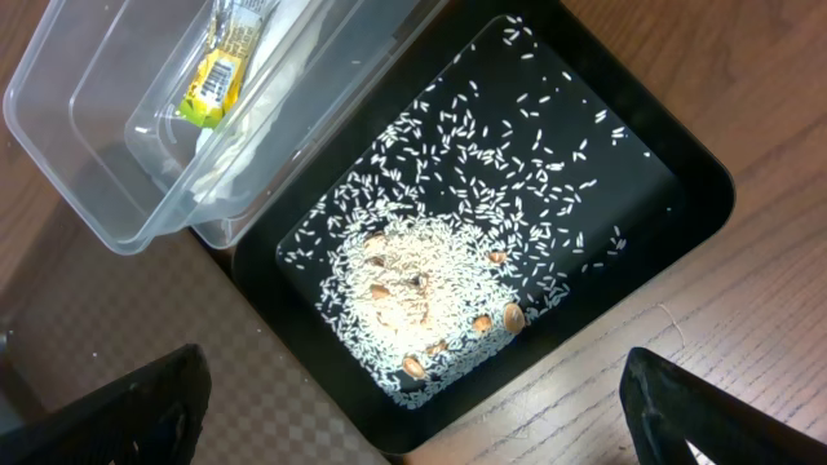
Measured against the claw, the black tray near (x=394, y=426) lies left.
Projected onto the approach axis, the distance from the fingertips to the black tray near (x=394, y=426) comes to 15.1 centimetres.
